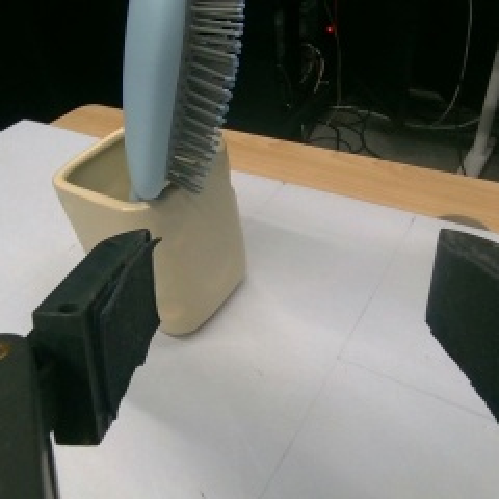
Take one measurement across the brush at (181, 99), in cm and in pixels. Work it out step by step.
Real size ≈ 4.2 cm
Edge pixels: (123, 99), (227, 99)
Size in pixels = 227 - 123 = 104 px
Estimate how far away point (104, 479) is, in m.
0.230
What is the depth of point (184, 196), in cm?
23.3
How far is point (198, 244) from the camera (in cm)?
25.4
